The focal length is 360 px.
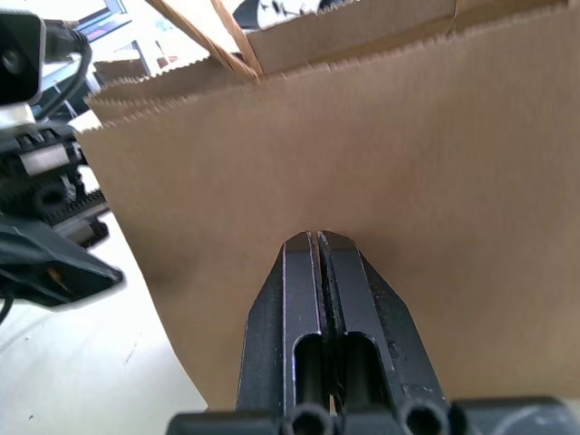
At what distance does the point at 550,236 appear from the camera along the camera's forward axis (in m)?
0.09

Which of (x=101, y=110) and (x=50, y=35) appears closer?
(x=101, y=110)

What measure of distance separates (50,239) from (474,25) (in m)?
0.14

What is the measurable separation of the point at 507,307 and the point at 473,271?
17mm

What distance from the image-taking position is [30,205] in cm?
13.6

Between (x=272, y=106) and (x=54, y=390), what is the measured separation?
23.4 cm

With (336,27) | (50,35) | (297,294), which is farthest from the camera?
(50,35)

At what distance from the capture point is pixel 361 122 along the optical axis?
0.08 meters

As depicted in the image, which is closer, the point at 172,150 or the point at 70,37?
the point at 172,150

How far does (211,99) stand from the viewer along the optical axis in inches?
3.47

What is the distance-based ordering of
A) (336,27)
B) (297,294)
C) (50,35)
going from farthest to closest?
(50,35) → (336,27) → (297,294)

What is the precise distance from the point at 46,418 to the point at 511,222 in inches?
10.09

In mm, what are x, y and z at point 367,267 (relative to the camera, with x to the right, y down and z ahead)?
(18, 11, 79)

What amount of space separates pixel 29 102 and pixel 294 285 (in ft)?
0.45

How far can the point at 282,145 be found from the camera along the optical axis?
9.1 cm

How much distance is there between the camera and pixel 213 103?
3.48 inches

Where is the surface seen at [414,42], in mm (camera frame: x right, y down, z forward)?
(31, -43, 86)

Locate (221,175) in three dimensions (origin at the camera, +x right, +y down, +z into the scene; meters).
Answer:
(-0.017, -0.011, 0.097)

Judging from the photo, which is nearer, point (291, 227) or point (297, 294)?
point (297, 294)

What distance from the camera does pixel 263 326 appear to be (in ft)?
0.21

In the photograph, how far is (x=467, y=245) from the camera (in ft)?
0.31

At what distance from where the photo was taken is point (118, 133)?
3.72 inches
